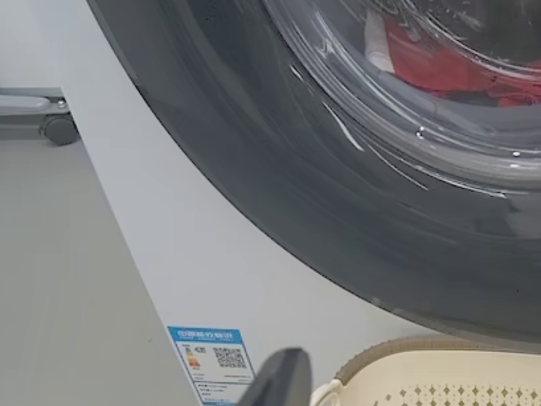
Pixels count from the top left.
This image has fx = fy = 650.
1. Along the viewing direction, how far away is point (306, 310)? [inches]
~20.9 in.
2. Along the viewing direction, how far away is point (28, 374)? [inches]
~30.6 in.
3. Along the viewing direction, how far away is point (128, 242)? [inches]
~21.9 in.
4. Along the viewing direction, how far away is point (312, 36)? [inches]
~16.9 in.
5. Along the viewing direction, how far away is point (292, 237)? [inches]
~16.9 in.
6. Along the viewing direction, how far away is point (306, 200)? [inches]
~16.9 in.
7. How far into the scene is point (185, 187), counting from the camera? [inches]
~19.9 in.
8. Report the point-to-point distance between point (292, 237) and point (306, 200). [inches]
~1.0 in.
